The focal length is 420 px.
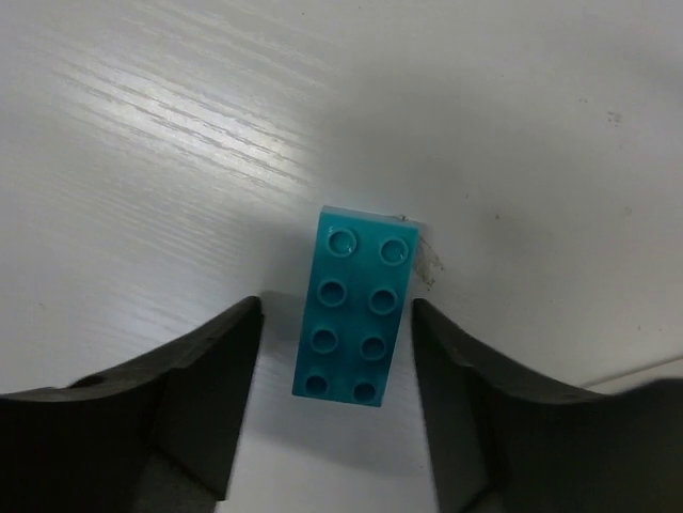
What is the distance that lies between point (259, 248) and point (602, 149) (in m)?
0.12

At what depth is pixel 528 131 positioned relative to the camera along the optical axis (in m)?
0.14

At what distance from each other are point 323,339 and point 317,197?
4.8cm

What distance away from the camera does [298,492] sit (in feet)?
0.56

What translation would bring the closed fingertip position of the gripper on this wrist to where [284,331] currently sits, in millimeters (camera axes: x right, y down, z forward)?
(-19, 10, 6)

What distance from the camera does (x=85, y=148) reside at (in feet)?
0.45

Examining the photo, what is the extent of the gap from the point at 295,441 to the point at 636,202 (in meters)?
0.16

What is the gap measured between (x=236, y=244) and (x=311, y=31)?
0.243 ft

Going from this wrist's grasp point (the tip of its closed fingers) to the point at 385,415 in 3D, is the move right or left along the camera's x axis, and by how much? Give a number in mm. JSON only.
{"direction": "right", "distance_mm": 19}

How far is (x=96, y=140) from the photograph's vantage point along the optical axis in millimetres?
137

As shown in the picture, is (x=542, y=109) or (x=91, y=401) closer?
(x=91, y=401)

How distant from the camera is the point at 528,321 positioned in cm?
15.7

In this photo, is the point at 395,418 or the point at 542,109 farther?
the point at 395,418

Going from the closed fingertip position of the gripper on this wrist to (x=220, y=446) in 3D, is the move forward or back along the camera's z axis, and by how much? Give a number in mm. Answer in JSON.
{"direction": "back", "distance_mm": 44}

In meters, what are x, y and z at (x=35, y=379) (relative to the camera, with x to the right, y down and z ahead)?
(-0.118, 0.047, 0.155)

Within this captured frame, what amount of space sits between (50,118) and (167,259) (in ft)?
0.19

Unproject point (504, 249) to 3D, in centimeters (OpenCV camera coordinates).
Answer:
(5.5, -0.1, 15.1)

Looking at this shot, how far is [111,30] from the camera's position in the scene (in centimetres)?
13.0

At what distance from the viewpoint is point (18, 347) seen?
152mm

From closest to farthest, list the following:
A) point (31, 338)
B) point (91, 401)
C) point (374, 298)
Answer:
point (91, 401) < point (374, 298) < point (31, 338)

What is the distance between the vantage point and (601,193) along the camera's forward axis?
14.8 cm

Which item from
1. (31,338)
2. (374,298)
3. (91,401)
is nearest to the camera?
(91,401)

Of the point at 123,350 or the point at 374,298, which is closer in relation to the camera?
the point at 374,298

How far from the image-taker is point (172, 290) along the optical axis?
0.491 ft

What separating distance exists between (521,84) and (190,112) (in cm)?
11.0

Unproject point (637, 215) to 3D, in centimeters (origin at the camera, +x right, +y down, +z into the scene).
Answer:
(10.4, -1.4, 15.0)

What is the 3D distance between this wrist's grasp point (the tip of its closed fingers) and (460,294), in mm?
47
